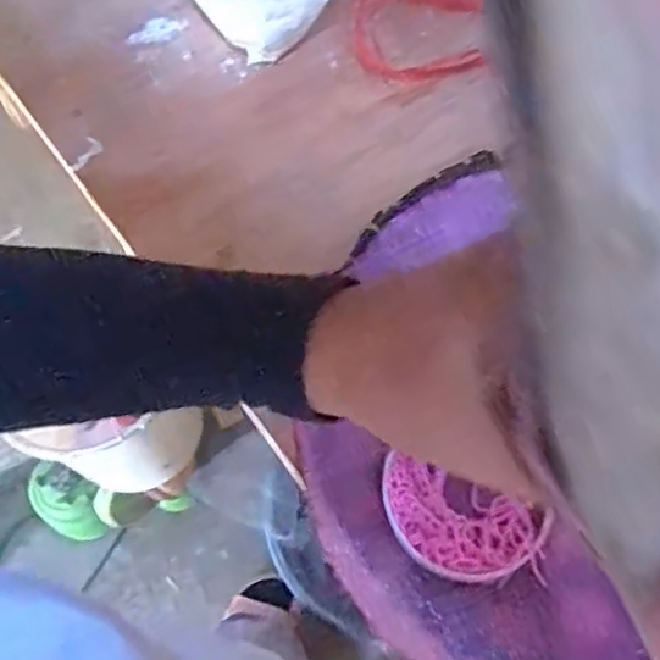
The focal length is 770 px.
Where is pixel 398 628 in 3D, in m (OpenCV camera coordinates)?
(0.034, 0.145, 0.378)

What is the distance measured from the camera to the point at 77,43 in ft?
1.955

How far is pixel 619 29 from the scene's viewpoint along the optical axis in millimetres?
169

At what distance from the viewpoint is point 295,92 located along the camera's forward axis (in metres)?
0.547

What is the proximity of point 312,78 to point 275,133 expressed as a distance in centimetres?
5.4

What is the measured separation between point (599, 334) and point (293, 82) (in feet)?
1.408

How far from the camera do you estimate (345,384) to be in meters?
0.256

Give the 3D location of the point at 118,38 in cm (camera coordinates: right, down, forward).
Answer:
(-15.7, -22.1, 59.1)

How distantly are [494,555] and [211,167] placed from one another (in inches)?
12.26

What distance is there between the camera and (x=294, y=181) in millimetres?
520

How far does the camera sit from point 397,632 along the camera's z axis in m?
0.377

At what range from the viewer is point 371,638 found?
3.900ft

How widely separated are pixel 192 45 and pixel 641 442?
51.5cm

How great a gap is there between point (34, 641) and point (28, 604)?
0.015 meters

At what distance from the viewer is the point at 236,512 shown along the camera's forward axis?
1.149m

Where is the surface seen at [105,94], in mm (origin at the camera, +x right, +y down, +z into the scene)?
(-161, -172, 570)

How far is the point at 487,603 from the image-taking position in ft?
1.235
